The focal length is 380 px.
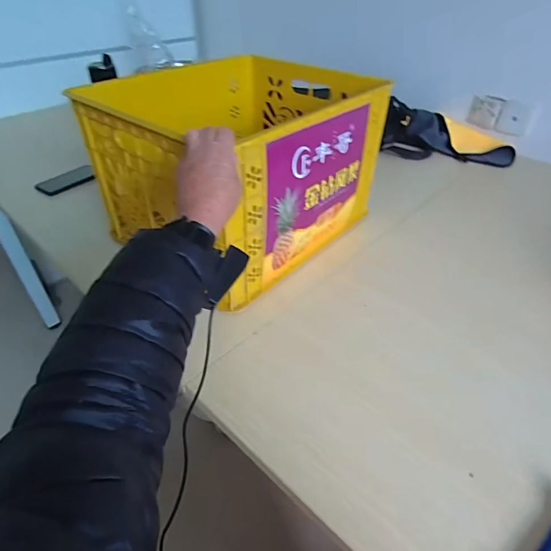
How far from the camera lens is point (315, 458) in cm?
45.7

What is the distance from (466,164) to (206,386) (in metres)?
1.08

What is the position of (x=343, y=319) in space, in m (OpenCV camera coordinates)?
(0.114, 0.074, 0.638)

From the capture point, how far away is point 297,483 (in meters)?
0.43

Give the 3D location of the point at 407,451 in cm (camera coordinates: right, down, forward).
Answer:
(16.4, 21.8, 47.5)

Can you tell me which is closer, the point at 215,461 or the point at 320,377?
the point at 320,377

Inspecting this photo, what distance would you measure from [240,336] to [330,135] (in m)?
0.36

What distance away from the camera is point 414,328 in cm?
63.5

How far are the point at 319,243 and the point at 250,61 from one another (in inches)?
20.58

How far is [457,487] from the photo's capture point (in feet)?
1.44

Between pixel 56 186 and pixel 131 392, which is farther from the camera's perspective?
pixel 56 186

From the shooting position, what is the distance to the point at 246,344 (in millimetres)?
593

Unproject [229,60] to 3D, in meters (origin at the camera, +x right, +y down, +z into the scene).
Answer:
(-0.112, -0.524, 0.931)

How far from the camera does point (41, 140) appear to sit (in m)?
1.88

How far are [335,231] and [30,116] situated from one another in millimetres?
1729

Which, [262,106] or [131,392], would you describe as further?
[262,106]

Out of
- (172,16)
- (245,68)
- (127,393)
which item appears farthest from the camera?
(172,16)

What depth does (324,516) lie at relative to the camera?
410 mm

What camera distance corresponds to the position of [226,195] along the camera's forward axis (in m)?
0.42

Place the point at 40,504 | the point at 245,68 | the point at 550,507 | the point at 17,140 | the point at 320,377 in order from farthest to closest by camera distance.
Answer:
1. the point at 17,140
2. the point at 245,68
3. the point at 320,377
4. the point at 550,507
5. the point at 40,504

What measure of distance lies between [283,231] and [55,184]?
0.75m

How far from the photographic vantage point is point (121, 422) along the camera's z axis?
253 mm

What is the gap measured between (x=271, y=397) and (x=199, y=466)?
0.62m
